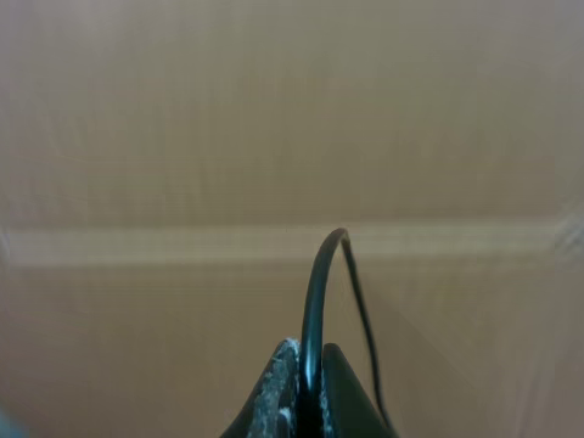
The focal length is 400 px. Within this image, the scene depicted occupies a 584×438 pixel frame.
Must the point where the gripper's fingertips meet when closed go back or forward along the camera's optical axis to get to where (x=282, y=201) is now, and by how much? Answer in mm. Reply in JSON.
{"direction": "forward", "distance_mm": 180}

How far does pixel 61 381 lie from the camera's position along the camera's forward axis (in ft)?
1.38

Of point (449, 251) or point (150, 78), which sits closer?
point (150, 78)

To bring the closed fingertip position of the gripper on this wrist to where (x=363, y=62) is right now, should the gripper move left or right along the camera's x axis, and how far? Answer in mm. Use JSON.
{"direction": "right", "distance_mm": 37}

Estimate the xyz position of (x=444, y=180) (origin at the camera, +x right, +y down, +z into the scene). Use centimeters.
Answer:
(10.3, -2.6, 26.0)

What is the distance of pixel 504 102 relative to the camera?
23.7cm

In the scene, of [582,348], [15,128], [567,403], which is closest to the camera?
[15,128]

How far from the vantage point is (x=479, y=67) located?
23.0 cm

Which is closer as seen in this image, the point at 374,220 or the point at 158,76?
the point at 158,76

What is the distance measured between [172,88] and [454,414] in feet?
1.16

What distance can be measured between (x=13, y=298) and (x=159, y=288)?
0.15 metres

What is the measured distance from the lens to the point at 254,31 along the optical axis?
230 millimetres

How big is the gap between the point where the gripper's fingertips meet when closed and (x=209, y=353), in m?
0.28

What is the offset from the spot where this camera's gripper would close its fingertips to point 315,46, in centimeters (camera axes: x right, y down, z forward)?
(0.8, -13.6, 13.6)

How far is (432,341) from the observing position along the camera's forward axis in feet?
1.04

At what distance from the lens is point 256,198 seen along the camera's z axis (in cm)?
27.6

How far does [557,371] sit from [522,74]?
0.807 feet

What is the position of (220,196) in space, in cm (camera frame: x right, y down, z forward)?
(-4.9, -1.6, 27.7)

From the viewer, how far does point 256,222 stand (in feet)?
0.93

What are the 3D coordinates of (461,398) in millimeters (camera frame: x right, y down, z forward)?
(151, 160, 340)

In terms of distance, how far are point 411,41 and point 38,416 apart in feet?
1.75

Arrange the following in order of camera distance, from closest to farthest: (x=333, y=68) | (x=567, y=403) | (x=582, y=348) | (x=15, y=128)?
1. (x=333, y=68)
2. (x=15, y=128)
3. (x=582, y=348)
4. (x=567, y=403)

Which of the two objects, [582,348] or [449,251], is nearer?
[449,251]

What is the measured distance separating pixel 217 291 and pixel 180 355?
0.09 m

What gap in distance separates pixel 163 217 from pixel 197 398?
0.21 m

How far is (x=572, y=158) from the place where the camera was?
244 mm

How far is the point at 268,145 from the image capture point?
25.9 centimetres
